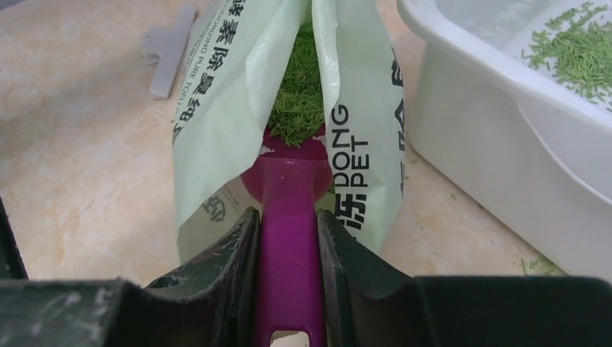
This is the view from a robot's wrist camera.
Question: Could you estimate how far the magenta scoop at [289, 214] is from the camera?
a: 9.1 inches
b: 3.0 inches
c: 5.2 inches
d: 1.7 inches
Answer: c

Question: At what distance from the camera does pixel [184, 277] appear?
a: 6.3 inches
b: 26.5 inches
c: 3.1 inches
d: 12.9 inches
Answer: c

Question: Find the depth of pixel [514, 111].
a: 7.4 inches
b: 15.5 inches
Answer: a

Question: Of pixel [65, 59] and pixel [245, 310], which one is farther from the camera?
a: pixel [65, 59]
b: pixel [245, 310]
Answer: a

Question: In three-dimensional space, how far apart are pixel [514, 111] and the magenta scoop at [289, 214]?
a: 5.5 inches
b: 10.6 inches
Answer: a

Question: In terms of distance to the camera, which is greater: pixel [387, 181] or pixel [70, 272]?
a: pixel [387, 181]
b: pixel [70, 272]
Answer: b

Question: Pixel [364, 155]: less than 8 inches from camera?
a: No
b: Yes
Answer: b

